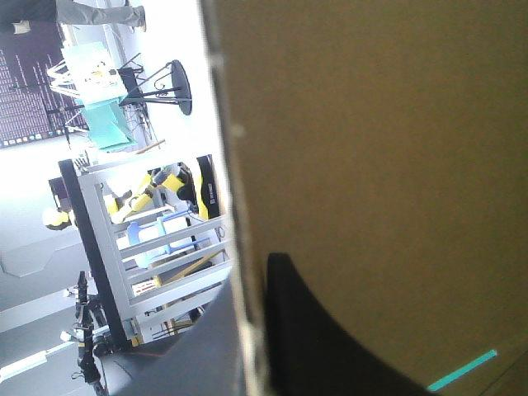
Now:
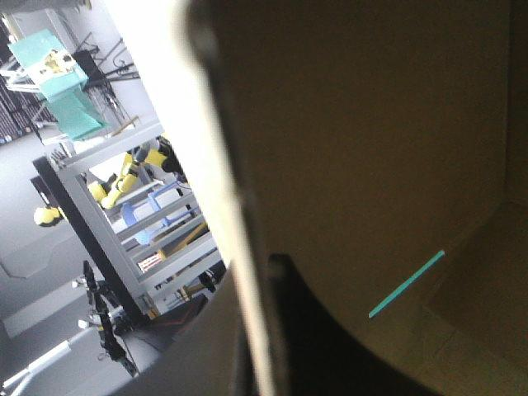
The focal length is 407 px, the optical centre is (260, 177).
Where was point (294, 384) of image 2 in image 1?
on the gripper
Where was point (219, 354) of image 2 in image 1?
on the gripper
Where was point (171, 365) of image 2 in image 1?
on the gripper
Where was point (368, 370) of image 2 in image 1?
on the gripper
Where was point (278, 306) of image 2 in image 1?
on the gripper
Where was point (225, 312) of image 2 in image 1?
on the gripper
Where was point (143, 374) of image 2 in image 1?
on the gripper
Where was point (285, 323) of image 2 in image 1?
on the gripper
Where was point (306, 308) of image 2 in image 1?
on the gripper
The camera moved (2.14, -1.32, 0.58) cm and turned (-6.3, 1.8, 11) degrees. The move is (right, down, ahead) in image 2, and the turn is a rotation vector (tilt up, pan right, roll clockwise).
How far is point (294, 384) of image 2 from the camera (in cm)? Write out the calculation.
In image 1: it moves with the camera, so can't triangulate
Depth ≈ 6.1 cm
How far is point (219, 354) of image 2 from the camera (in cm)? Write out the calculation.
In image 1: it moves with the camera, so can't triangulate
Depth ≈ 7.0 cm
